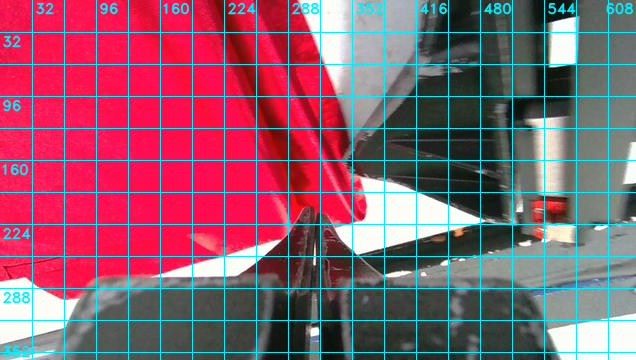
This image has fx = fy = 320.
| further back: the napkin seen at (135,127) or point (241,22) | napkin seen at (135,127) |
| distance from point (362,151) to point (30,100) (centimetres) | 15.8 |
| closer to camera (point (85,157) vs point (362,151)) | point (362,151) |
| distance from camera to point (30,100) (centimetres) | 15.0 |
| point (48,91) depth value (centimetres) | 14.8 |
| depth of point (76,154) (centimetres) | 16.8 |
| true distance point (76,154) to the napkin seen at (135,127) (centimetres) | 3.9 |
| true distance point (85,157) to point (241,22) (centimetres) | 11.4 |
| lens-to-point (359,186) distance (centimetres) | 18.2 |
